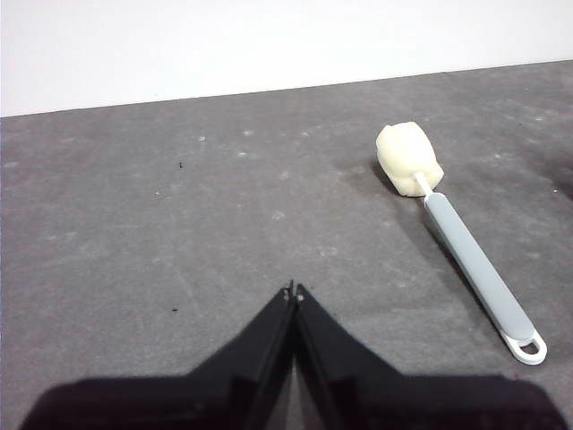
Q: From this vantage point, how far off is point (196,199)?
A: 16.9 inches
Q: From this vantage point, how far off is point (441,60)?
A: 31.2 inches
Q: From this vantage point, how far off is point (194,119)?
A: 25.3 inches
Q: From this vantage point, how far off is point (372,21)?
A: 28.6 inches
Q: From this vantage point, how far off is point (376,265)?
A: 12.9 inches
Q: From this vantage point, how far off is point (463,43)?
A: 30.9 inches
